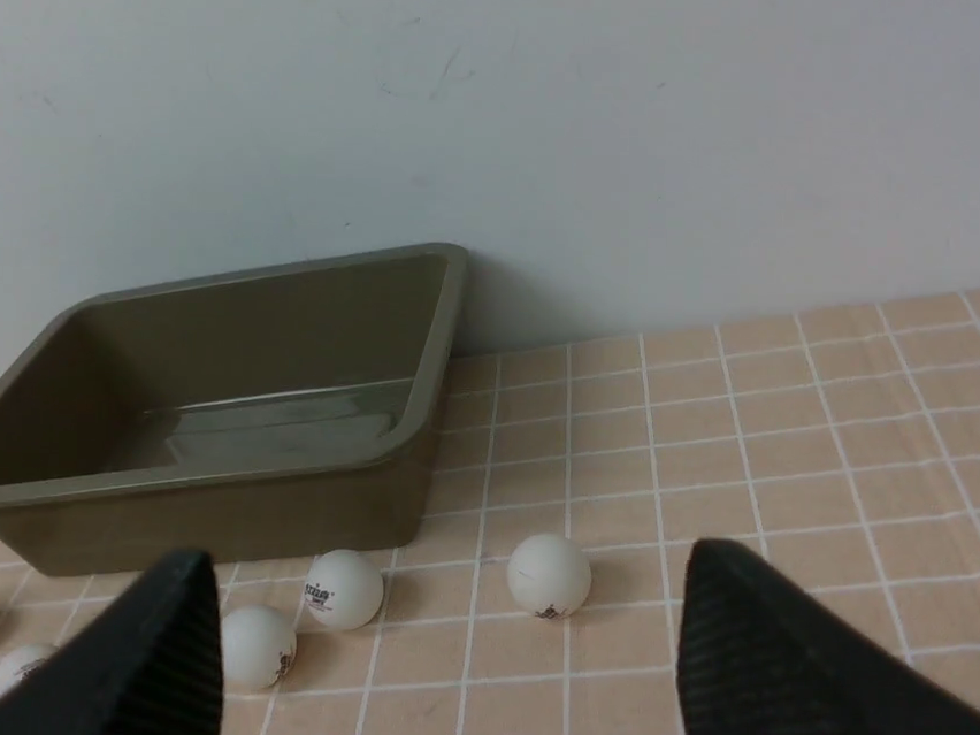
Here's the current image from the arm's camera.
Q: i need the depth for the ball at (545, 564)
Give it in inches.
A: About 19.2in.
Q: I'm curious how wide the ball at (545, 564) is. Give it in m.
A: I'd estimate 0.039m.
